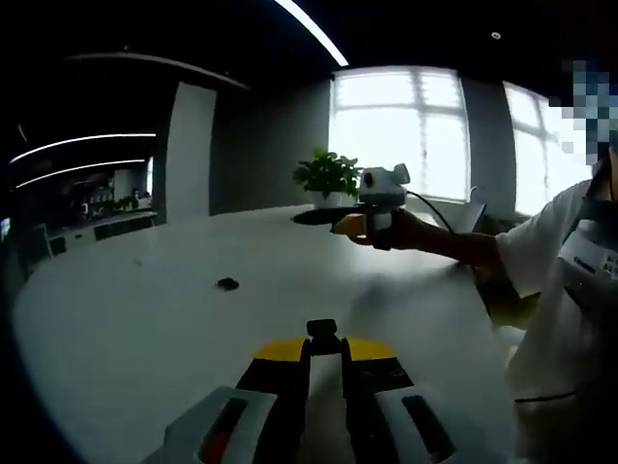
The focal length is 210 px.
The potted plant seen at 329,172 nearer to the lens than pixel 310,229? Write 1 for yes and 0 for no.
0
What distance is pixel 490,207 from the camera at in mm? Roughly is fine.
1618mm
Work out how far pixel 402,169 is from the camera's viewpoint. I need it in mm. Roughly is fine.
307mm
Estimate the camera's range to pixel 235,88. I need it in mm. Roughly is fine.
2546mm
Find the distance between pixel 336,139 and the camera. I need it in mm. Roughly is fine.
2504mm
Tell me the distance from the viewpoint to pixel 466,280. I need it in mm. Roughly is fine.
259mm
